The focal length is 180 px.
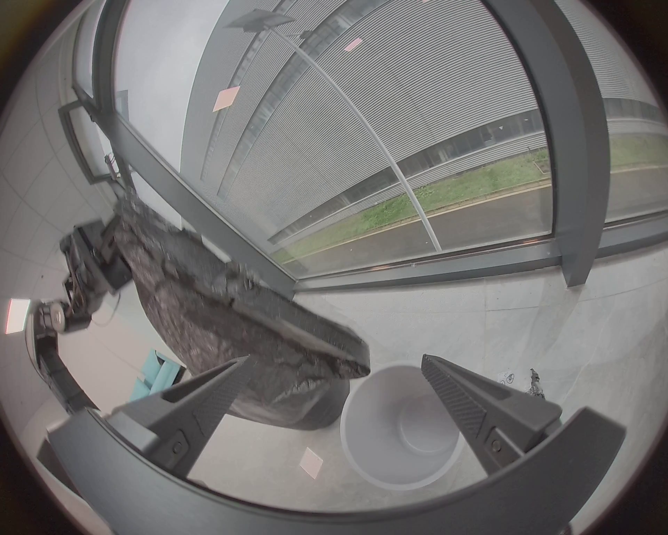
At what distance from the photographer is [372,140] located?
0.41 m

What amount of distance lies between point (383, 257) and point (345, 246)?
175 millimetres

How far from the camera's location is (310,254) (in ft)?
3.22

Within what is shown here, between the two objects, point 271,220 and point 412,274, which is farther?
point 271,220

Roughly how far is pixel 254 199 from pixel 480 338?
101.3 cm

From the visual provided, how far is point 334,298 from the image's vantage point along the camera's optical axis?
0.98m

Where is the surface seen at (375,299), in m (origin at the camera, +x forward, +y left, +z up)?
(0.779, -0.184, -0.134)

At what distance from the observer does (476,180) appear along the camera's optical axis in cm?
36.6

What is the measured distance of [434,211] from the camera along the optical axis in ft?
1.63

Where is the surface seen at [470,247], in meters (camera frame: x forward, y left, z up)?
(0.525, -0.470, 0.070)

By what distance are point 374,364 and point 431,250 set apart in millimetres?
460

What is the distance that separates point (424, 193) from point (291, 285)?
108.1 centimetres

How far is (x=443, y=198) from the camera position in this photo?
0.45 metres

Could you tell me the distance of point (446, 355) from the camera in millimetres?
441

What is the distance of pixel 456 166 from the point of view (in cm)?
36.7

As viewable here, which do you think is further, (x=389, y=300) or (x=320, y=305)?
(x=320, y=305)

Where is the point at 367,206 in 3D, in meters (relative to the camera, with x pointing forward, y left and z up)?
(0.589, -0.115, 0.211)

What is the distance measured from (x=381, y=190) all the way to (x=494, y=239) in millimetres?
405

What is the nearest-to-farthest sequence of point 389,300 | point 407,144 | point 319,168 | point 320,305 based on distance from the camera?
point 407,144 < point 319,168 < point 389,300 < point 320,305

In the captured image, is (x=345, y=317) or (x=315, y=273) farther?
(x=315, y=273)

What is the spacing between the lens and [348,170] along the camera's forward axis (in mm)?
510

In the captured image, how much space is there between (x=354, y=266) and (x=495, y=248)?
2.013 feet

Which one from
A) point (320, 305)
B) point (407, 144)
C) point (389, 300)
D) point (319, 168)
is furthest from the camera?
point (320, 305)
